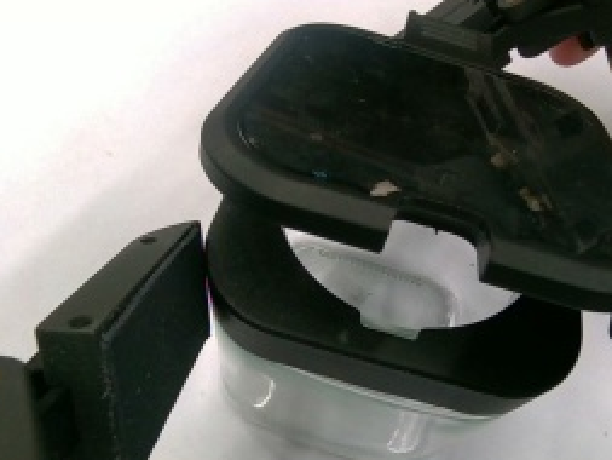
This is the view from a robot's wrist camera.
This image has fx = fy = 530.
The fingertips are 75 millimeters off the table.
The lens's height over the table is 167 millimeters.
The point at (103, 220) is 0 millimeters above the table.
